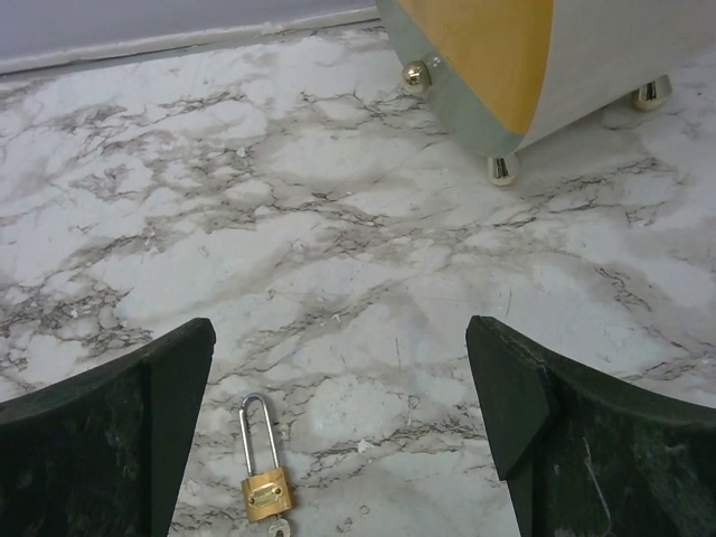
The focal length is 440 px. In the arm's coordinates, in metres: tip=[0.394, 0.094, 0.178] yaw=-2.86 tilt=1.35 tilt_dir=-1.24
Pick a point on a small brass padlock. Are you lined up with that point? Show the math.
Small brass padlock: pixel (266, 491)
Going straight down, the gripper lands at: (404, 405)
Error right in the picture ≈ -0.089 m
Error up in the picture ≈ -0.050 m
Picture right, in the arm's axes = (cos(yaw), sin(yaw)) = (cos(-2.86), sin(-2.86)) = (-0.961, -0.278)
Picture up, in the arm's axes = (-sin(yaw), cos(yaw)) = (0.278, -0.961)
Move = error right × picture right + error up × picture up = -0.089 × (-0.961, -0.278) + (-0.050) × (0.278, -0.961) = (0.072, 0.073) m
Target = tip + move = (0.394, 0.094) + (0.072, 0.073) = (0.466, 0.167) m
Distance to move = √(0.072² + 0.073²) = 0.103 m
Lined up (within 0.02 m)? 0.103 ≥ 0.02, so no
